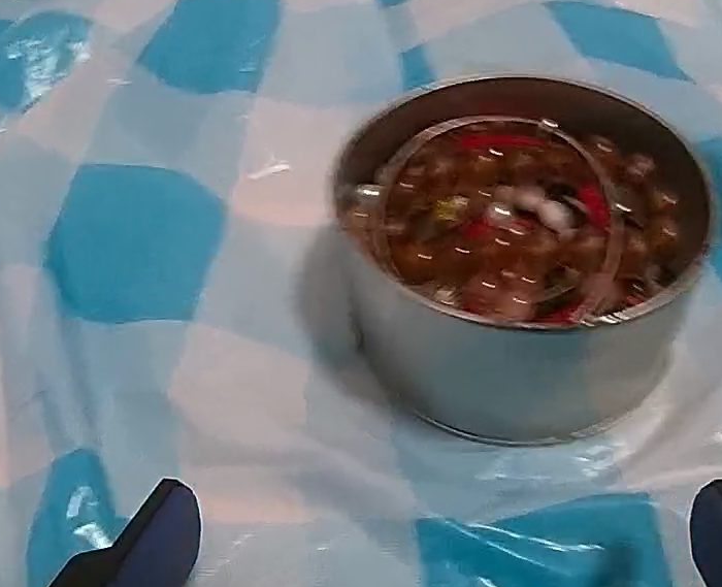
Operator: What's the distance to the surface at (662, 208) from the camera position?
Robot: 15.2 cm
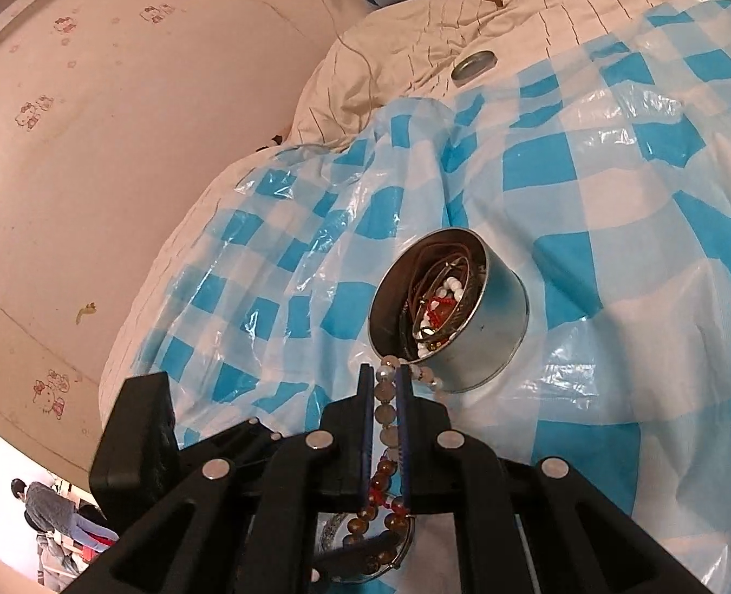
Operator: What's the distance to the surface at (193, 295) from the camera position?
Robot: 45.6 cm
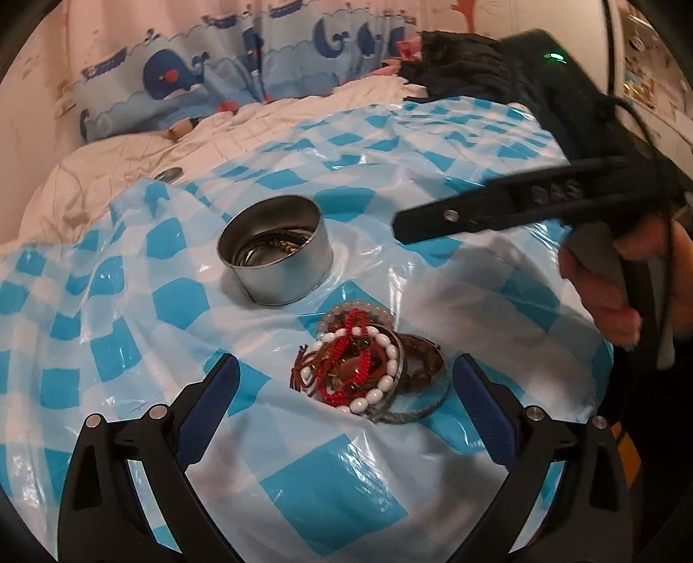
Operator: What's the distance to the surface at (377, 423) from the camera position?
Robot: 13.4 cm
